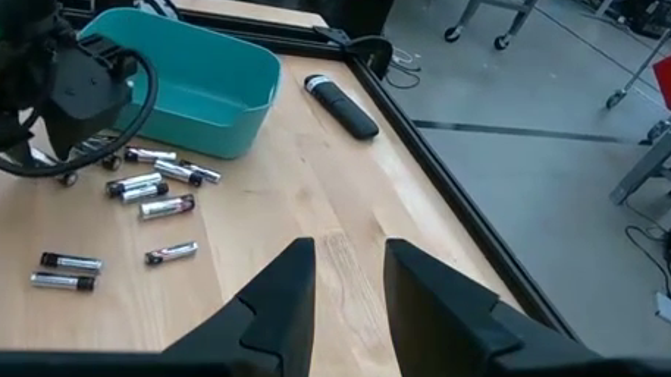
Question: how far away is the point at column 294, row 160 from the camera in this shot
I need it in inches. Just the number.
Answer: 21.6

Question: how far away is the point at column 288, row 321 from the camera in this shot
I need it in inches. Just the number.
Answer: 2.6

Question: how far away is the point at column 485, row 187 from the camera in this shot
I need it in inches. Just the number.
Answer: 89.7

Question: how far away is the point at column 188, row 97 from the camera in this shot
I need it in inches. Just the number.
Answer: 22.3

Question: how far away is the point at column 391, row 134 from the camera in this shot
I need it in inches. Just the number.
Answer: 26.3

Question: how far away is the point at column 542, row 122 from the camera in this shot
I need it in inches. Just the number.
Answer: 121.6

